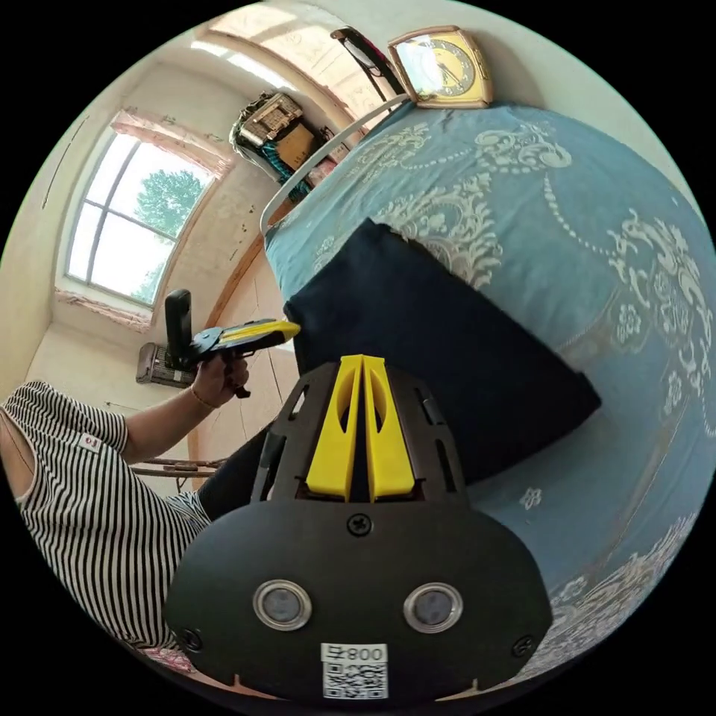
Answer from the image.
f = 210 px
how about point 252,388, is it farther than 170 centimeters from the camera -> Yes
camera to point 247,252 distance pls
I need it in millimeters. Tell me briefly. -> Seen from the camera, point 247,252 lies at a depth of 3234 millimeters.
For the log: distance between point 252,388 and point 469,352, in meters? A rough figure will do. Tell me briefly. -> The distance from point 252,388 to point 469,352 is 2.37 meters.
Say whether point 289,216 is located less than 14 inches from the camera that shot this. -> No
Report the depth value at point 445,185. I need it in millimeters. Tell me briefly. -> From where the picture was taken, point 445,185 is about 408 millimeters away.
